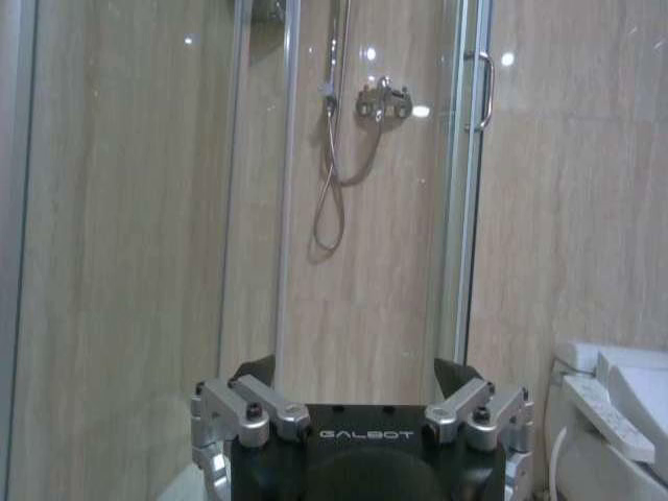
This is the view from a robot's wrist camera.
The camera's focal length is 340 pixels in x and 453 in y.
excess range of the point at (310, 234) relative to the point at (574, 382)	0.33 m
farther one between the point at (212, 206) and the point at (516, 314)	the point at (516, 314)
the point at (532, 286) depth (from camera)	1.24 m
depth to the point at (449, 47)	1.23 m
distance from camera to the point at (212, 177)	1.04 m
